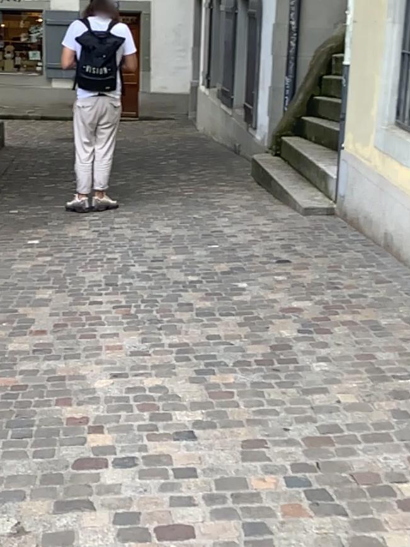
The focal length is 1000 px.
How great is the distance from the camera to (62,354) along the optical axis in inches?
178

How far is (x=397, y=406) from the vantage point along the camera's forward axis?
149 inches

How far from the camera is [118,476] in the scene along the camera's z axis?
3.22 metres

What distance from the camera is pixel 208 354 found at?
4.46 m

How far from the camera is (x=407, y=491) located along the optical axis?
308 centimetres

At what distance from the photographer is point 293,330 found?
474 centimetres
